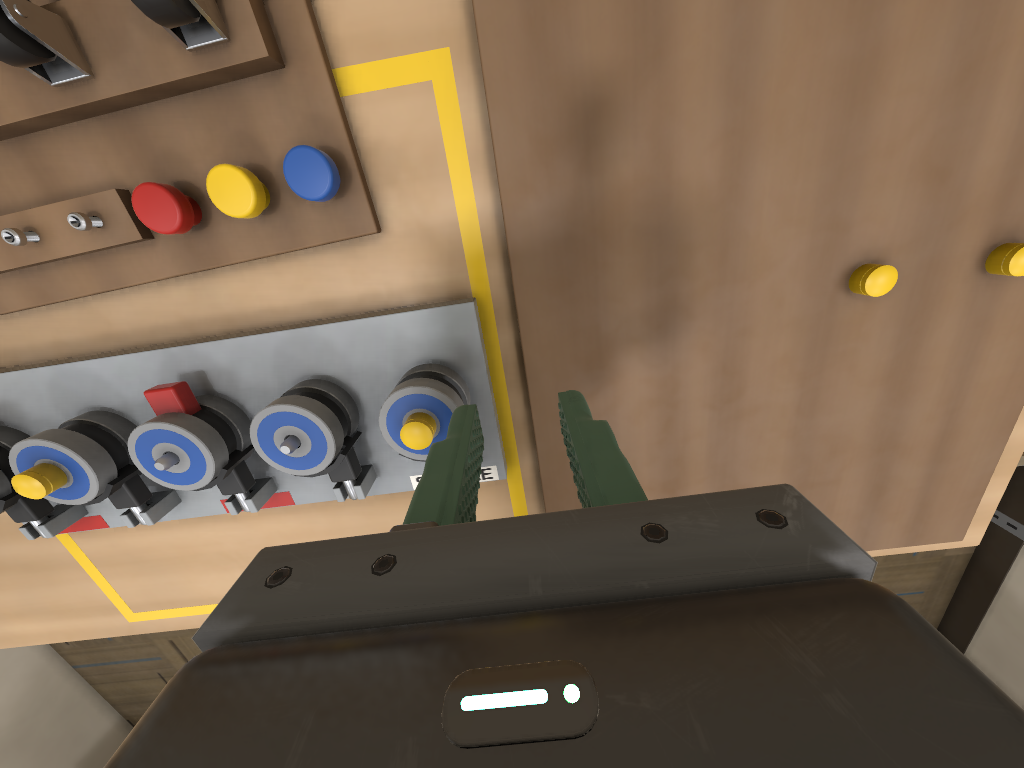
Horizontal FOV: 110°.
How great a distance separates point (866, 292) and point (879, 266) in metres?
0.01

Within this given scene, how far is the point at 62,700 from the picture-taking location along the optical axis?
5.270ft

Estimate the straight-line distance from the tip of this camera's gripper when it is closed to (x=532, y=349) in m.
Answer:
0.09

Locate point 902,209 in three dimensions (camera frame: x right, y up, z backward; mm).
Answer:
(225, 101, -210)

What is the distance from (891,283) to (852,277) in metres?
0.02

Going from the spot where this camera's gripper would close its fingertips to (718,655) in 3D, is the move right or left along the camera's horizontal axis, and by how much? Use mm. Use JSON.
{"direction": "right", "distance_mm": 23}

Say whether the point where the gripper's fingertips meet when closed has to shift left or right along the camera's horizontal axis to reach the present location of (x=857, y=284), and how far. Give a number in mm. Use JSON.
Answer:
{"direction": "right", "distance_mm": 205}

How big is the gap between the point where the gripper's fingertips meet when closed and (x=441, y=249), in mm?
126

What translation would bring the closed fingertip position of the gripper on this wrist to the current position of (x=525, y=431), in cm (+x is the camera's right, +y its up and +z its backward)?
(0.7, -2.1, -11.4)

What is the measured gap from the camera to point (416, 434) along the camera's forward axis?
0.20 meters

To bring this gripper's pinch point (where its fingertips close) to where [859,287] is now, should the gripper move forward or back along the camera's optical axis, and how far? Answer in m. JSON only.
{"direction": "forward", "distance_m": 0.056}

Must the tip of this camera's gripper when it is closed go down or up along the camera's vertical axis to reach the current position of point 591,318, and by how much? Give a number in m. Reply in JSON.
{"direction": "up", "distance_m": 0.057}

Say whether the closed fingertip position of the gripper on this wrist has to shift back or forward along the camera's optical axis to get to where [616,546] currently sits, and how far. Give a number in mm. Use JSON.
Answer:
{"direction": "back", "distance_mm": 99}

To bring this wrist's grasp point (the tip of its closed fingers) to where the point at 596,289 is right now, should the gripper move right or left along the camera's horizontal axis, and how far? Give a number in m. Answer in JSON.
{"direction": "right", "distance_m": 0.049}

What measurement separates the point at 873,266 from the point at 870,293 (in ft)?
0.05

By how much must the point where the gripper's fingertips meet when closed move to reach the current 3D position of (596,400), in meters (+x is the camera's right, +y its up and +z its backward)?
(0.056, 0.003, -0.094)

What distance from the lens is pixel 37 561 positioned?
329mm

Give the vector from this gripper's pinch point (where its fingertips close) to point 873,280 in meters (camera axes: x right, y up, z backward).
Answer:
(0.207, 0.075, -0.049)

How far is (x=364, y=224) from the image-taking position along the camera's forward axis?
0.21 m

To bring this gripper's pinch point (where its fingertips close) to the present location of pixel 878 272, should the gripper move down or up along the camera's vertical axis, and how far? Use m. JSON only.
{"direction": "up", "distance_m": 0.080}
